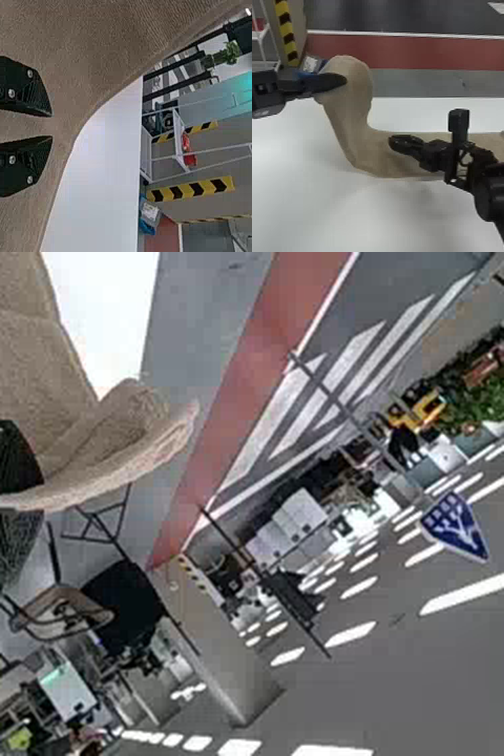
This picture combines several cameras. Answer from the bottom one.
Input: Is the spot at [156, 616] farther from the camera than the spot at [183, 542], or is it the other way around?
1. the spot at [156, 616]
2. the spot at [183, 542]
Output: 2. the spot at [183, 542]
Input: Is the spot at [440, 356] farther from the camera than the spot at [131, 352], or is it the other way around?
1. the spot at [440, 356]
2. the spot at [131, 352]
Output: 1. the spot at [440, 356]
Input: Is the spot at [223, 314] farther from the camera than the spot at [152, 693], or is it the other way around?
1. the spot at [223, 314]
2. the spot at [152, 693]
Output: 2. the spot at [152, 693]
